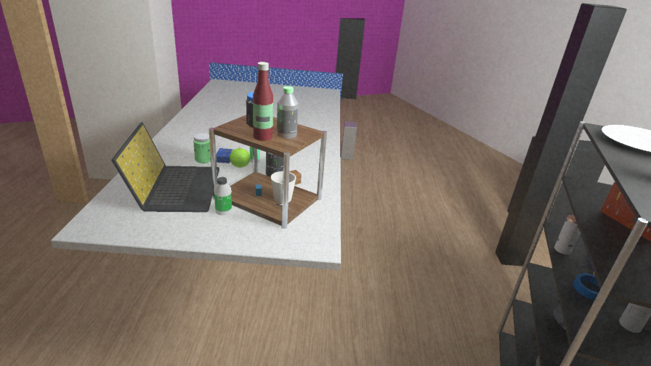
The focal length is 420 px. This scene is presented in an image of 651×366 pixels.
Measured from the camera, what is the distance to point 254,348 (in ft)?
5.688

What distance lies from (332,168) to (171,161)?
0.656 meters

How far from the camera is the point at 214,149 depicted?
1.378m

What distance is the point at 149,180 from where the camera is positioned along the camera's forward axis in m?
1.462

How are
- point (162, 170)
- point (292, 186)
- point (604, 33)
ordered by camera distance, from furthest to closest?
point (604, 33) → point (162, 170) → point (292, 186)

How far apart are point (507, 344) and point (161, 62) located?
238.8cm

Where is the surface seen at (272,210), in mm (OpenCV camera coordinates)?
(-180, 94, 1403)

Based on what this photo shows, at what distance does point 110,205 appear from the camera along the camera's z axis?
1.388 m

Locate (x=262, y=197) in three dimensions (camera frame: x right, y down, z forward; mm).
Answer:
(-222, 52, 1471)

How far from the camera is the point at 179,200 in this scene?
1.429m

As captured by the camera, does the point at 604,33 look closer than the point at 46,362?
No

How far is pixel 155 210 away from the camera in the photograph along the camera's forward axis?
4.506 feet

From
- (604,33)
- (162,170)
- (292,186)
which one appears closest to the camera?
(292,186)

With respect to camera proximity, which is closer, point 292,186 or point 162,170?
point 292,186

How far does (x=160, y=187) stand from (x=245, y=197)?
311 millimetres

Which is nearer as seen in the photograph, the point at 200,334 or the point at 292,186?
the point at 292,186

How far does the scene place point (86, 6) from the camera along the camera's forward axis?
2286 millimetres

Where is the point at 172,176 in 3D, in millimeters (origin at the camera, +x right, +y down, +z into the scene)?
(-573, -23, 1563)

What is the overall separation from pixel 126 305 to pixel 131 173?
0.832m

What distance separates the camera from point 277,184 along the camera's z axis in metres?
1.403

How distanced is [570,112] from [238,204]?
1.545 m

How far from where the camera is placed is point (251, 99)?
1.334 meters

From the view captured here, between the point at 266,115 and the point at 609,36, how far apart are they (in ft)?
4.926
